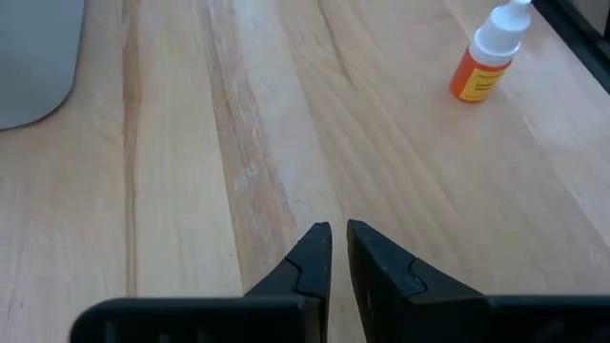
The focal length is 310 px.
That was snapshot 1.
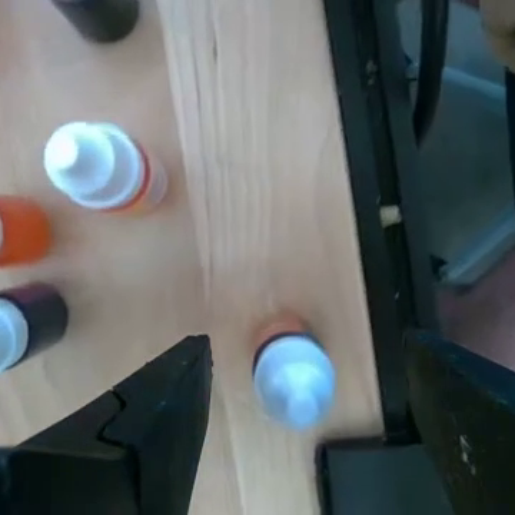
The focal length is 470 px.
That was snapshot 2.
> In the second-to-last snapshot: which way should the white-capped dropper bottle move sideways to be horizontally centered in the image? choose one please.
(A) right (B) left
B
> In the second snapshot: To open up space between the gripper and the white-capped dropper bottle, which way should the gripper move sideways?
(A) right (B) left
A
